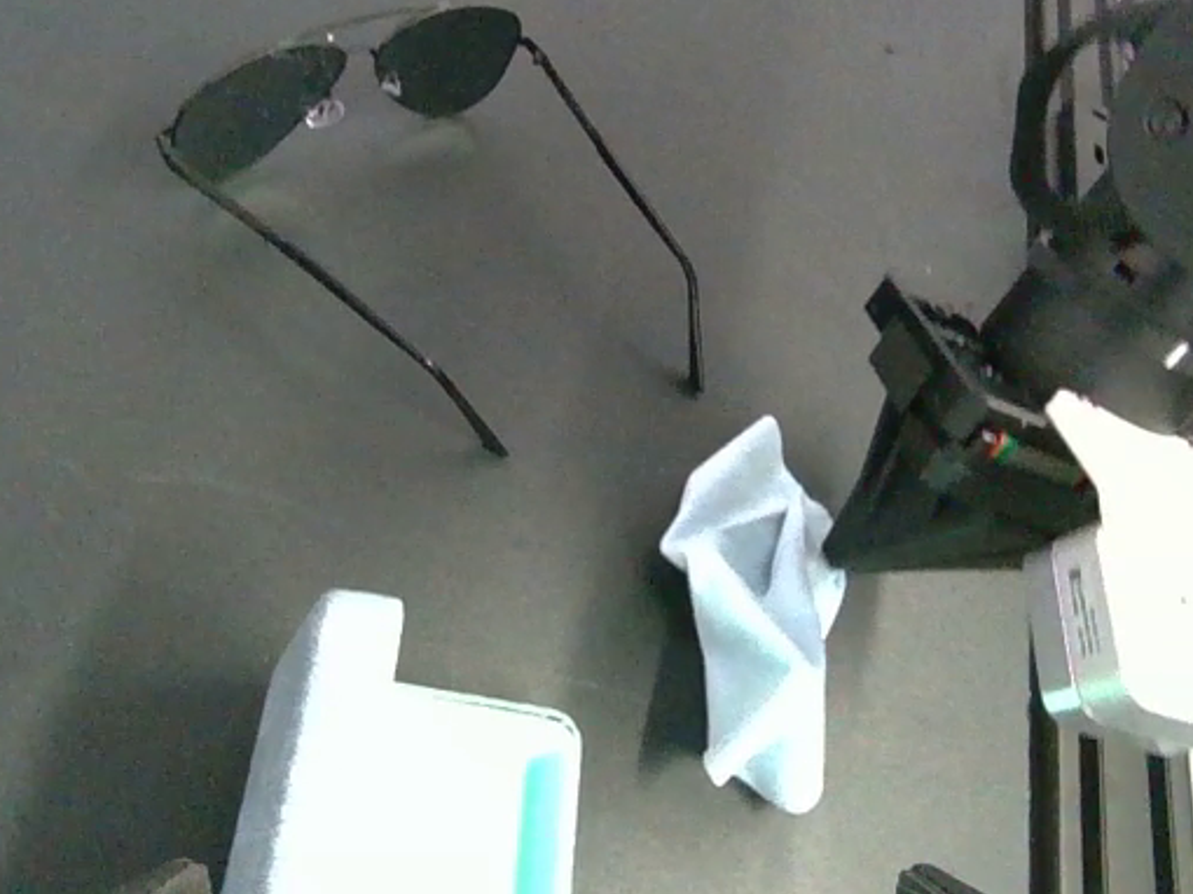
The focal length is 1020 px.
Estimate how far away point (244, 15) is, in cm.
38.8
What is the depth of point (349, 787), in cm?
18.9
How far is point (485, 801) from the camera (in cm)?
27.3
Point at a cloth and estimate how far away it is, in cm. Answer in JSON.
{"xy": [747, 532], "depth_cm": 33.5}
